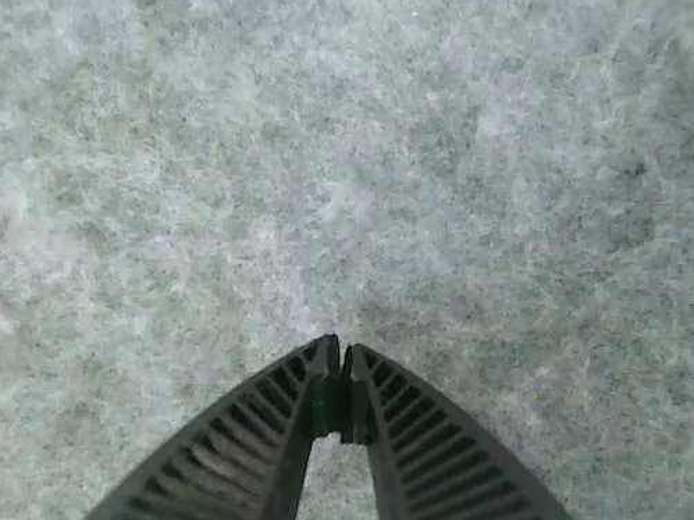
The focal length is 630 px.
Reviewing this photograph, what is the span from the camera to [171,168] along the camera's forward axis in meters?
0.144

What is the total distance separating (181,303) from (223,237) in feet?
0.056

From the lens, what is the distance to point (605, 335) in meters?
0.131

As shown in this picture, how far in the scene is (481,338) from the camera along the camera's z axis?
5.26 inches

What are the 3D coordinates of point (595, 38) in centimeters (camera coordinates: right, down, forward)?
(5.6, -5.0, 13.8)

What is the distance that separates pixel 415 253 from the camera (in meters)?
0.137

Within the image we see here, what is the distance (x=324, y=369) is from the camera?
4.56 inches

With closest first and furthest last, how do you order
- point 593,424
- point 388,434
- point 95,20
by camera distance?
point 388,434 → point 593,424 → point 95,20

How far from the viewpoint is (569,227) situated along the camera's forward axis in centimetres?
13.4

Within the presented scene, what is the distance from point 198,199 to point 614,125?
9.4 cm

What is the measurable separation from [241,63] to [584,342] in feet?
0.324

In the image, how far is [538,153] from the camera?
0.448 feet

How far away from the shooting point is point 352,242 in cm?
13.9

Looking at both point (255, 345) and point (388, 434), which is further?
point (255, 345)

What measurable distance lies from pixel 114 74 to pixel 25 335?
0.062 metres

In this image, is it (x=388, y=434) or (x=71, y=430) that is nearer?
(x=388, y=434)

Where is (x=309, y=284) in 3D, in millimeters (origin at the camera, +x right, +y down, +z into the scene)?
(-8, 5, 139)

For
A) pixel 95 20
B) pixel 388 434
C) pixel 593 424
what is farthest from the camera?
pixel 95 20

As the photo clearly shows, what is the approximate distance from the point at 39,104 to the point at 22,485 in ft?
0.277

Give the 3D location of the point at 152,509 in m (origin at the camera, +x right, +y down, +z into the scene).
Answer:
(-0.025, 0.032, 0.083)

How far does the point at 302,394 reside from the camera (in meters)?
0.107

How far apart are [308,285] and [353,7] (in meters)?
0.065
